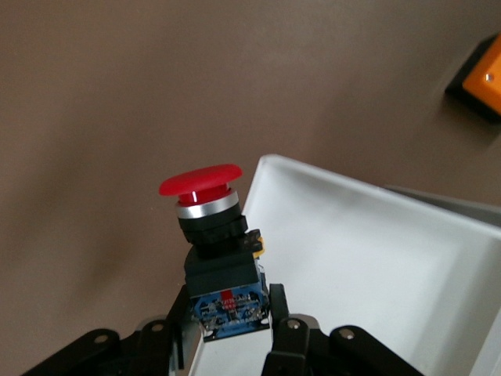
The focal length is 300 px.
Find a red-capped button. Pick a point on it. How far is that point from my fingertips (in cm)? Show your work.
Where the fingertips would meet: at (232, 299), depth ~ 16.4 cm
Red-capped button: at (202, 186), depth ~ 12.8 cm
Ahead = object depth - fingertip depth = 12.8 - 16.4 = -3.6 cm
Right of the fingertips ~ -1.0 cm
Down from the fingertips ~ -6.1 cm
Total distance = sqrt(ahead**2 + right**2 + down**2) = sqrt((-3.6)**2 + (-1.0)**2 + (-6.1)**2) = 7.2 cm
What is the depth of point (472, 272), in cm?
22.3
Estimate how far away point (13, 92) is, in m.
0.38
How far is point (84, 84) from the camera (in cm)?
37.8
